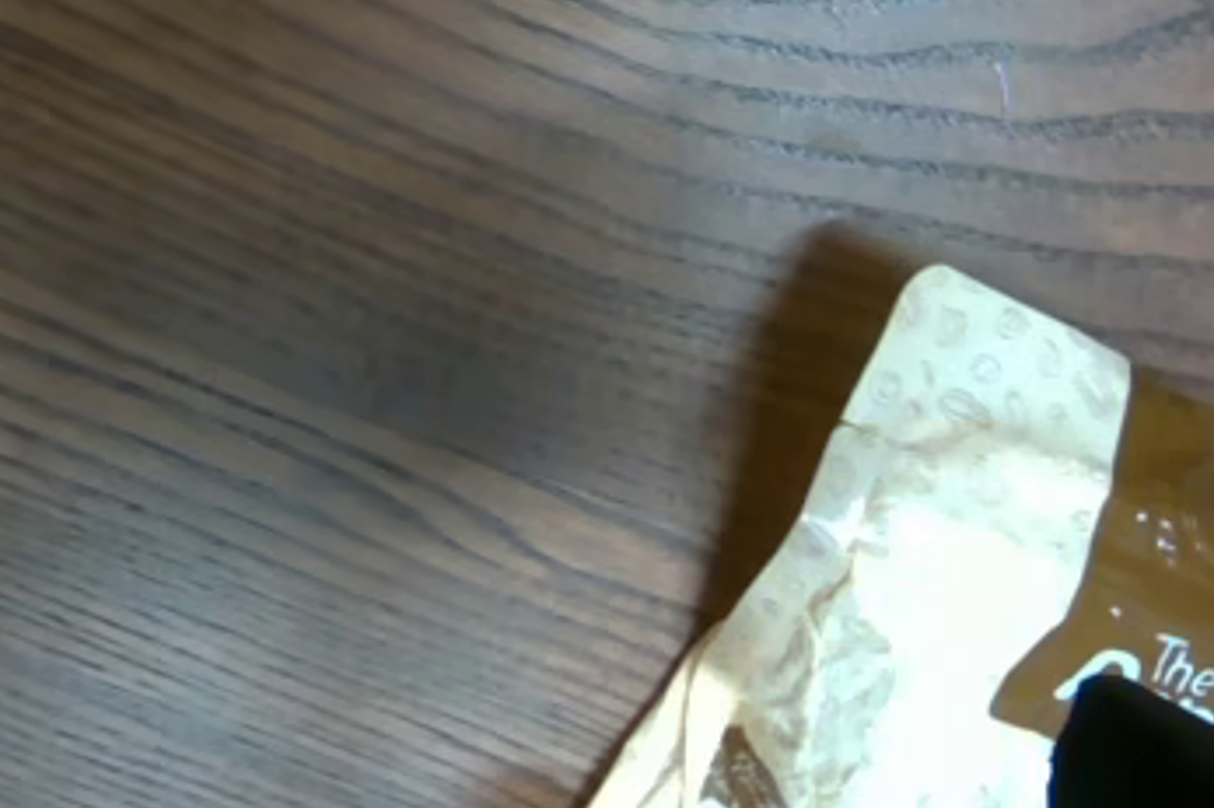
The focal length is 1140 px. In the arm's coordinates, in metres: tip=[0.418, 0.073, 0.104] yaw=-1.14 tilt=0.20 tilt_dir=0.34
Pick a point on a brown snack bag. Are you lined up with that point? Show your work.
Brown snack bag: at (1061, 533)
Where the gripper would land: (484, 355)
Error right in the picture ≈ 0.088 m
Error up in the picture ≈ -0.017 m
Picture right, in the arm's axes = (cos(yaw), sin(yaw)) = (cos(-1.14), sin(-1.14)) = (0.418, -0.909)
Picture up, in the arm's axes = (-sin(yaw), cos(yaw)) = (0.909, 0.418)
Move = error right × picture right + error up × picture up = 0.088 × (0.418, -0.909) + (-0.017) × (0.909, 0.418) = (0.021, -0.087) m
New position = tip + move = (0.418, 0.073) + (0.021, -0.087) = (0.439, -0.014) m
Distance to move = √(0.021² + (-0.087)²) = 0.089 m
Lined up (within 0.02 m)? 0.089 ≥ 0.02, so no
